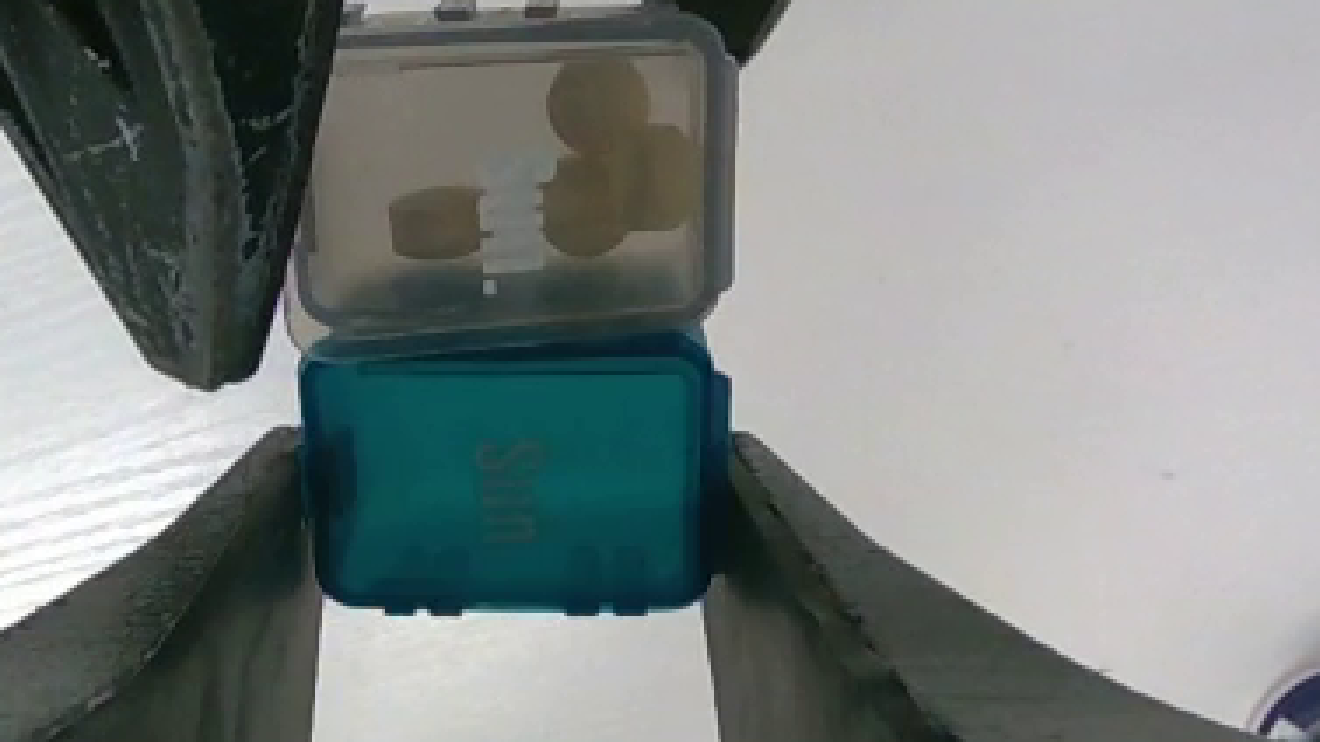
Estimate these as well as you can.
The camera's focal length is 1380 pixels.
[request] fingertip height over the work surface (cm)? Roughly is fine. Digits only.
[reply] 19
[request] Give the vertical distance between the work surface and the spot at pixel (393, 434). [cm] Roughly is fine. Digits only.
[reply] 21
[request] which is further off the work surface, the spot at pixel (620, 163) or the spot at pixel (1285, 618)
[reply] spot at pixel (620, 163)
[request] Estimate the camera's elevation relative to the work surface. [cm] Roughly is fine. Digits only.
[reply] 34
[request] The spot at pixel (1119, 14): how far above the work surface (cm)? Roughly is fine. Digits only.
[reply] 0
